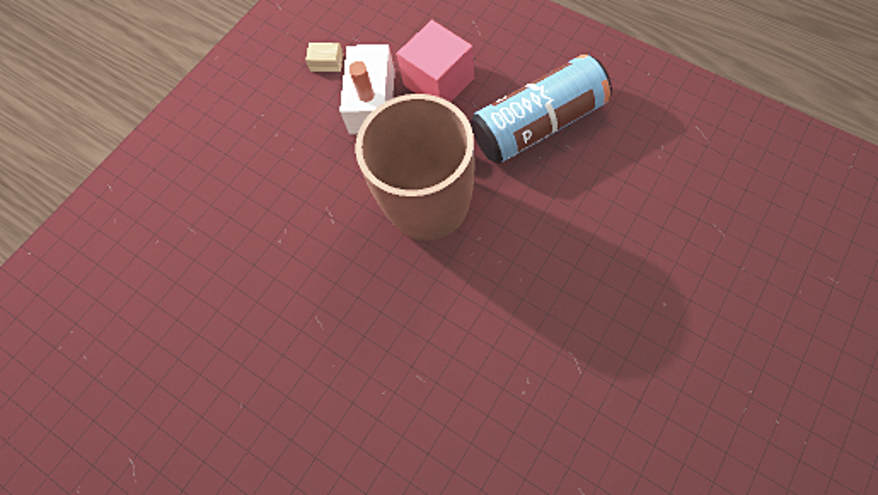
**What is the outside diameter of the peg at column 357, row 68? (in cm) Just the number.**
1.6

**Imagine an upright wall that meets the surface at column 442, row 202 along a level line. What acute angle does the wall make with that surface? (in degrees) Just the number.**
1

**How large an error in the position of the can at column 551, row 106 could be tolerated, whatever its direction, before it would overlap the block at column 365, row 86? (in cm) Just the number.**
8.2

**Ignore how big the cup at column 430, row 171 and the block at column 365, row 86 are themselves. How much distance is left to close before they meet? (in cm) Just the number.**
4.5

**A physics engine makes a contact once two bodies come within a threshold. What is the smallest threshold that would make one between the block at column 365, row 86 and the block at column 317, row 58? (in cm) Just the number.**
1.5

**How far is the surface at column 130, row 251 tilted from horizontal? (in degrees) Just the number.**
0

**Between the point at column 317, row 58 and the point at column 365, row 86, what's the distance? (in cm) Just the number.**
10.3

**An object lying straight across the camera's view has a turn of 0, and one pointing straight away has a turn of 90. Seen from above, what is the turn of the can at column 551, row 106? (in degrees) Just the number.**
31

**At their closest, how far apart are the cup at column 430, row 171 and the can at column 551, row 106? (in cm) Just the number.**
2.8

